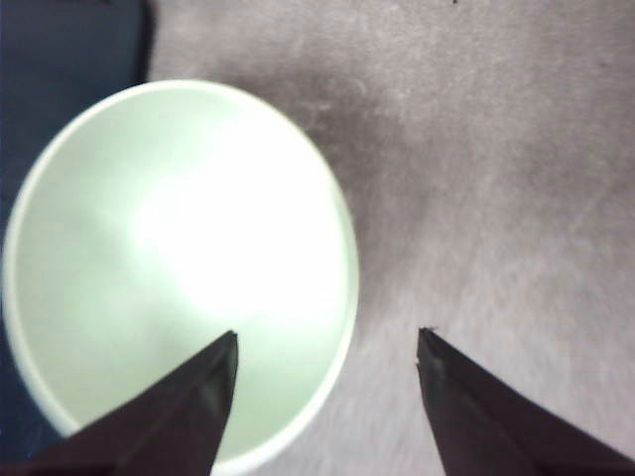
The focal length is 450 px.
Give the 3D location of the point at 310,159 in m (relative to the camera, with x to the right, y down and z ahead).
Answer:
(-0.005, -0.025, 0.145)

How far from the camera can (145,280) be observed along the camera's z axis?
8.72 inches

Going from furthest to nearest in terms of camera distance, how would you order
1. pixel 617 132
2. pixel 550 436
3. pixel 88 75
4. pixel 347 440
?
pixel 88 75
pixel 347 440
pixel 617 132
pixel 550 436

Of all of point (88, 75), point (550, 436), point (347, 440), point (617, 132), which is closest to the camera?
point (550, 436)

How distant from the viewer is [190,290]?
0.217 m

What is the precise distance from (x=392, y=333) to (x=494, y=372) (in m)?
0.044

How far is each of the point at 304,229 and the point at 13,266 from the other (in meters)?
0.115

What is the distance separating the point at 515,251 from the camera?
0.184m

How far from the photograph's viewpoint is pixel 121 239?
210 mm

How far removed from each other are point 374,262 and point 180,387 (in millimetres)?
118

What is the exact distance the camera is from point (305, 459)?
203mm

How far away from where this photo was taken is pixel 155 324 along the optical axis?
0.723 ft

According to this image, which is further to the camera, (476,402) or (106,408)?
(106,408)

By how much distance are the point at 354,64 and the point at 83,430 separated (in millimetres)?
173

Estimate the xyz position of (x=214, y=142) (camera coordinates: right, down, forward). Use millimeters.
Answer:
(-46, -39, 186)

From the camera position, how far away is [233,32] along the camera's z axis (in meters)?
0.212

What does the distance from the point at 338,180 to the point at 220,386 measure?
116mm

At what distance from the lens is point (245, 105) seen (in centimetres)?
15.2

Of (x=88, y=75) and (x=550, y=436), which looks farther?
(x=88, y=75)

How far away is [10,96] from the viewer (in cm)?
23.5

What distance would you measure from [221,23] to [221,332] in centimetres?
14.6

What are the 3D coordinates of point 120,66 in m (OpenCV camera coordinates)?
(-0.099, -0.082, 0.218)
